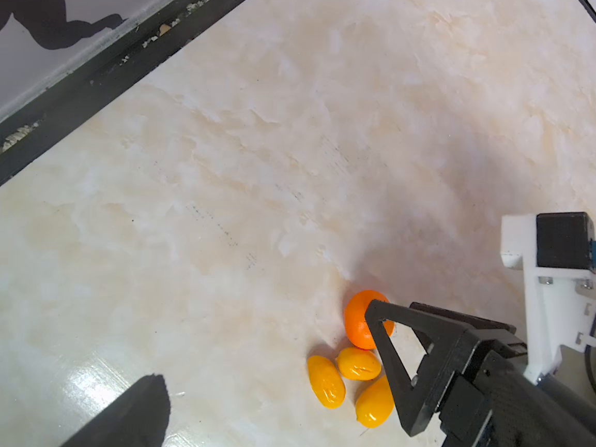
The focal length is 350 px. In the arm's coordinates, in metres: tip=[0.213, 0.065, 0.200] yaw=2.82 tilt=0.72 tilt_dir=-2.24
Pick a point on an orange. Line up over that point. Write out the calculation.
Orange: pixel (358, 334)
Going straight down, the gripper lands at: (255, 317)
Offset right in the image ≈ 0.080 m
Offset up in the image ≈ -0.013 m
Image right, in the arm's axes = (cos(yaw), sin(yaw)) = (cos(2.82), sin(2.82)) = (-0.949, 0.316)
Image up, in the arm's axes = (-sin(yaw), cos(yaw)) = (-0.316, -0.949)
Move = offset right * image right + offset up * image up = 0.080 * (-0.949, 0.316) + (-0.013) * (-0.316, -0.949) = (-0.072, 0.038) m
Goal = tip + move = (0.213, 0.065) + (-0.072, 0.038) = (0.141, 0.103) m
Distance to move = sqrt((-0.072)^2 + 0.038^2) = 0.081 m
Lined up to begin with (within 0.02 m)? 0.081 >= 0.02, so no
